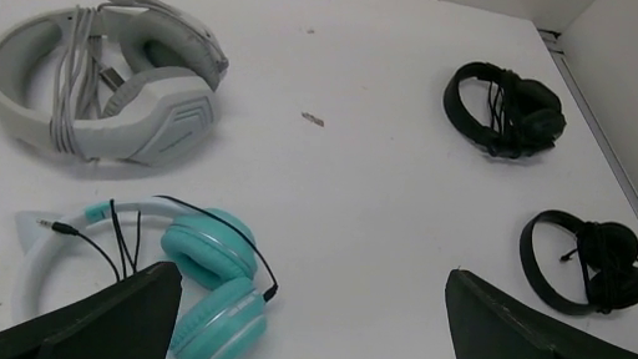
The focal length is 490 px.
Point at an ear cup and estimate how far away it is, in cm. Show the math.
Location: (221, 320)
Edge pixels: (200, 301), (240, 354)
Apparent size = sqrt((240 - 200)^2 + (354 - 301)^2) = 66 px
Actual size ≈ 5.4 cm
Distance from the camera = focal length * actual size / apparent size = 490 * 5.4 / 66 = 40.1 cm
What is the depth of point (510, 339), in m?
0.097
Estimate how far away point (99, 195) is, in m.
0.478
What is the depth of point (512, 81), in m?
0.768
